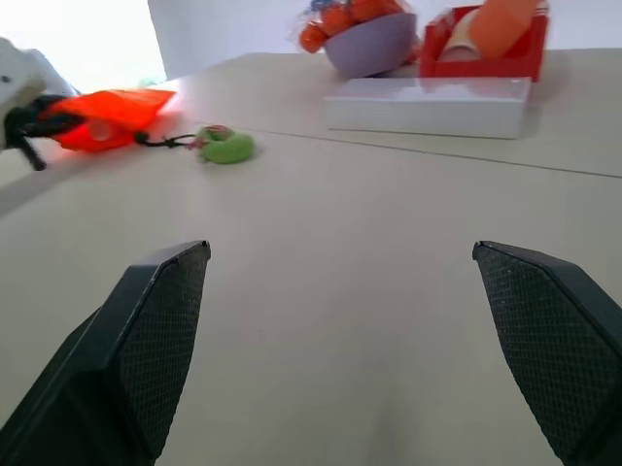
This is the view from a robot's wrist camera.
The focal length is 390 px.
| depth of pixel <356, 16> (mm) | 481 |
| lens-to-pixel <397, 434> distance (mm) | 132 |
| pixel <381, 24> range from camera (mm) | 493 |
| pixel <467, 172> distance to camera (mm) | 290 |
